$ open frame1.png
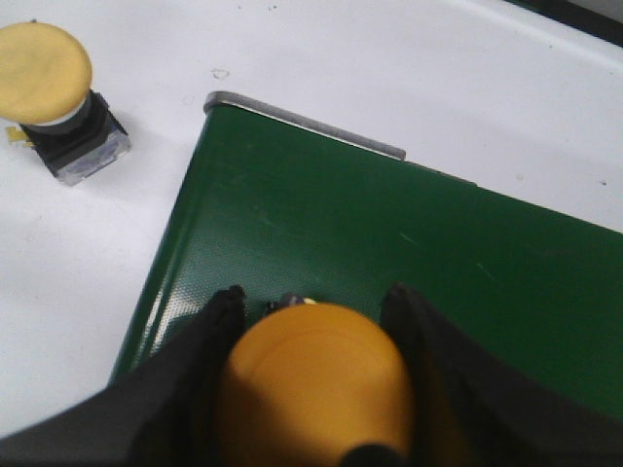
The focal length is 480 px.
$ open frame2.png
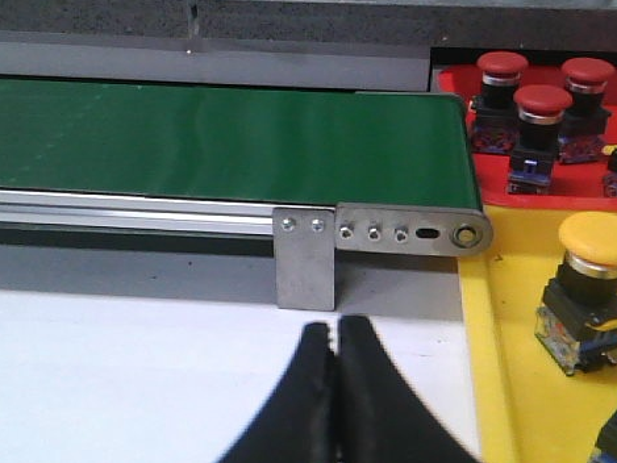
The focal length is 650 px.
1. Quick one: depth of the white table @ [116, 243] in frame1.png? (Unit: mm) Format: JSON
{"estimate_mm": 229}
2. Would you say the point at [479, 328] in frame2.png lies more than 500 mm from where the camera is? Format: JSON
{"estimate": false}
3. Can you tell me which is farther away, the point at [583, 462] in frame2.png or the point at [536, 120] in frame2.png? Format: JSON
{"estimate": "point at [536, 120] in frame2.png"}
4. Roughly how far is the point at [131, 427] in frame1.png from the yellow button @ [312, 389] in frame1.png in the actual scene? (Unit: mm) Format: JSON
{"estimate_mm": 37}
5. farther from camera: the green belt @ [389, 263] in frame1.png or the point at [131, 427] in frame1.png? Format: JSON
{"estimate": "green belt @ [389, 263] in frame1.png"}
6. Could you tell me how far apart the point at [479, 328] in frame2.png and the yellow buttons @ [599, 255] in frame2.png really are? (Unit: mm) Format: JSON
{"estimate_mm": 67}
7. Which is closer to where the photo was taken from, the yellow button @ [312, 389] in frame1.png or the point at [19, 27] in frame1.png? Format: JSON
{"estimate": "yellow button @ [312, 389] in frame1.png"}
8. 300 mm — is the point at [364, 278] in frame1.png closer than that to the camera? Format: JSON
{"estimate": true}
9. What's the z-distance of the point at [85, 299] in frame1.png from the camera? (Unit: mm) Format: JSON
{"estimate_mm": 220}
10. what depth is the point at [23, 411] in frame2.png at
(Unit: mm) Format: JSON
{"estimate_mm": 322}
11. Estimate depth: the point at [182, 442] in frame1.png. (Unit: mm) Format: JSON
{"estimate_mm": 78}
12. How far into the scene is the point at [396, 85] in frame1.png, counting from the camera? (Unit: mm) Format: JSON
{"estimate_mm": 280}
